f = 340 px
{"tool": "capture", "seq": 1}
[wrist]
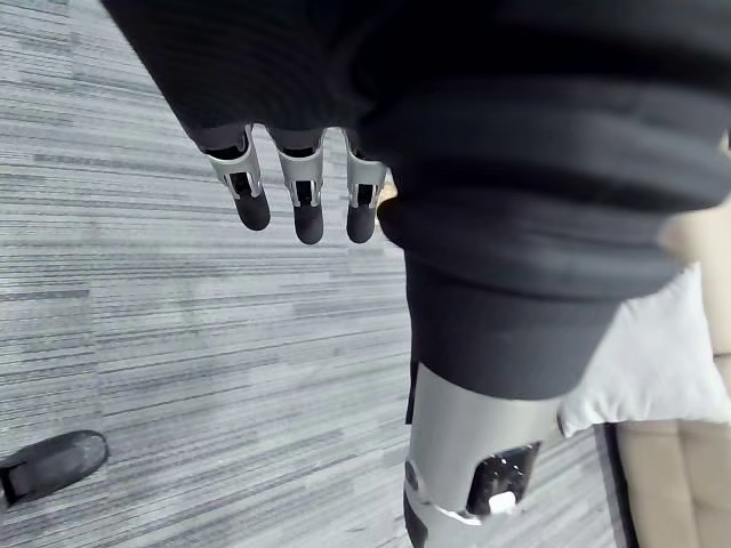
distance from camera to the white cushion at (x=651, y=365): 956mm
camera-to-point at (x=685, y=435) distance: 1036mm
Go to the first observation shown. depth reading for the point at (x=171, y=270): 562mm
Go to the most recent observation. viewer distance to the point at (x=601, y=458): 1169mm
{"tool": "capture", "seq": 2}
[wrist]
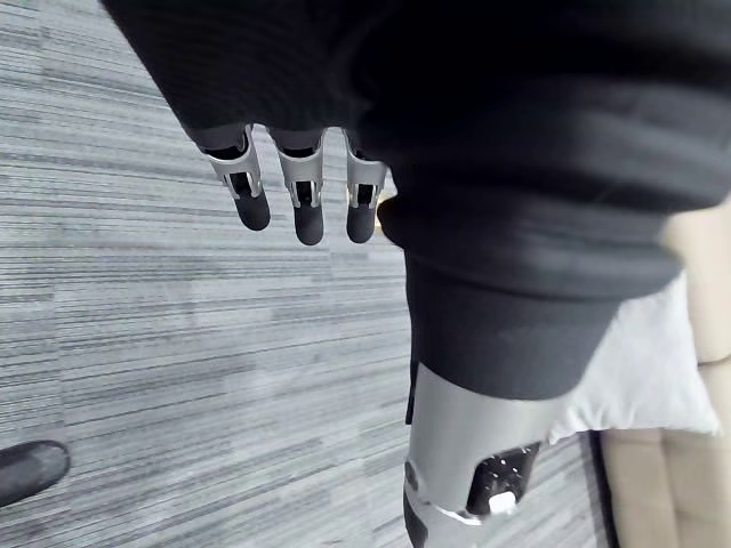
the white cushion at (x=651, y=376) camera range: 938mm
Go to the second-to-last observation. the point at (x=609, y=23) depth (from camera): 41mm
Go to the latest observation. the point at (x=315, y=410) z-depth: 663mm
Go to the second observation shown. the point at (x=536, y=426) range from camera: 66mm
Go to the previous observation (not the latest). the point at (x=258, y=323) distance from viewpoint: 622mm
